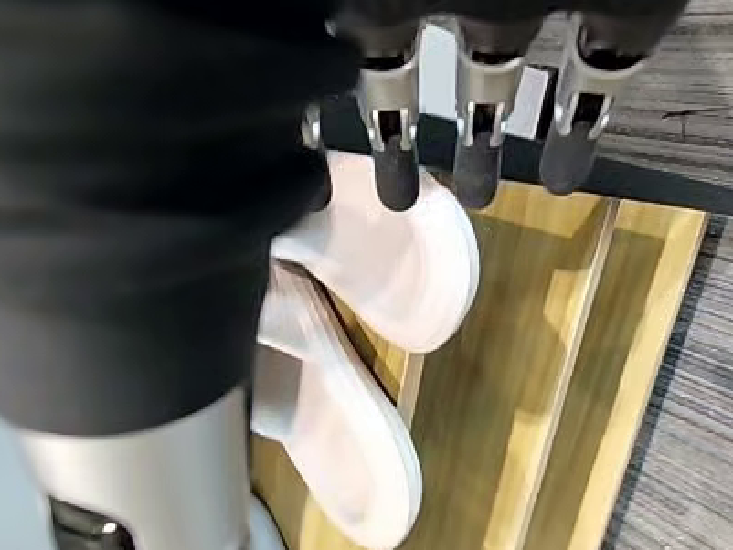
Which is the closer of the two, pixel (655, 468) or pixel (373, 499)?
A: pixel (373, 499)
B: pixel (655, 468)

A

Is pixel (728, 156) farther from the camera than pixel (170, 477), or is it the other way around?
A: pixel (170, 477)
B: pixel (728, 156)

B

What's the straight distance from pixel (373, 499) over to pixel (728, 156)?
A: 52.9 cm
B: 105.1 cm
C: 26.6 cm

A

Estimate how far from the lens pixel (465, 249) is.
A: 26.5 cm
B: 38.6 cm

A

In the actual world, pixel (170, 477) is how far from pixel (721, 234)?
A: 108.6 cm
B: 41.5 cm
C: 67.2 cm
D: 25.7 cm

C

